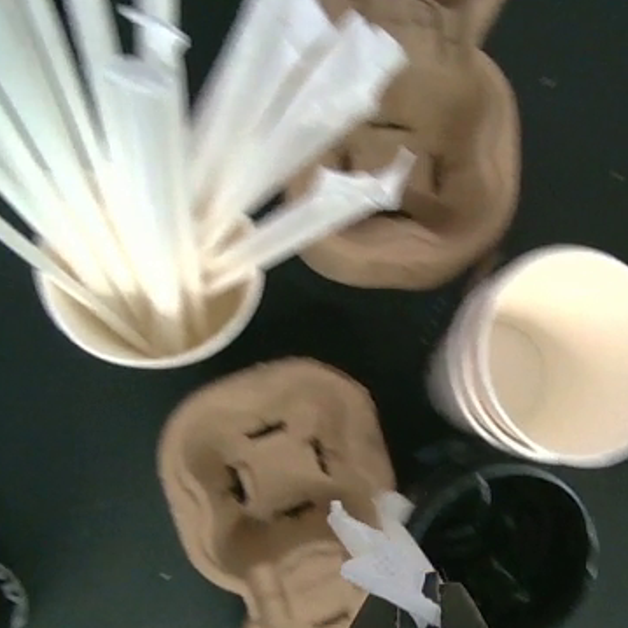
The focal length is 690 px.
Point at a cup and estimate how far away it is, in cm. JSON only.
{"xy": [557, 359], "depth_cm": 36.8}
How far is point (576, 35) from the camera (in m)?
0.453
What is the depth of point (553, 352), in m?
0.370
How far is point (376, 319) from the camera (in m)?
0.410
